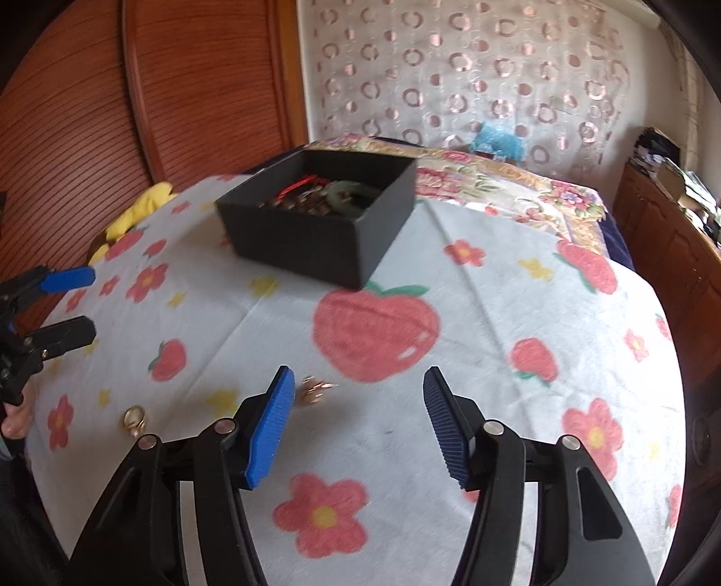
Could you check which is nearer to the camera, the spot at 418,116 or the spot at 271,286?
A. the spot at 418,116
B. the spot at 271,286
B.
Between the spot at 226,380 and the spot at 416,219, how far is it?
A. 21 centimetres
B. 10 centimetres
A.
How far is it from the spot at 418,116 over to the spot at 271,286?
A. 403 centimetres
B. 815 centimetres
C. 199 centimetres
C.
